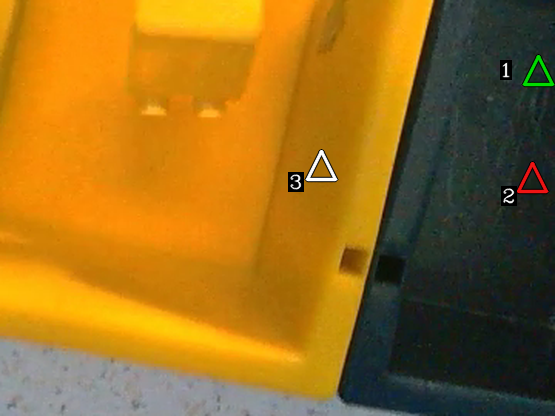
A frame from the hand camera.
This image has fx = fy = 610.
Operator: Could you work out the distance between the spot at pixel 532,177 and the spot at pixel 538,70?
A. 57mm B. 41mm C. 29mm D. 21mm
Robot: B
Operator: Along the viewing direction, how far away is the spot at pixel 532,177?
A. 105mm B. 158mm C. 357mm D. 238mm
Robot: D
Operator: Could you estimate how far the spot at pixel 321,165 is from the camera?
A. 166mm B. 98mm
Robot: A
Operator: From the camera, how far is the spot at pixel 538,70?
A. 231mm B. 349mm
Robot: A
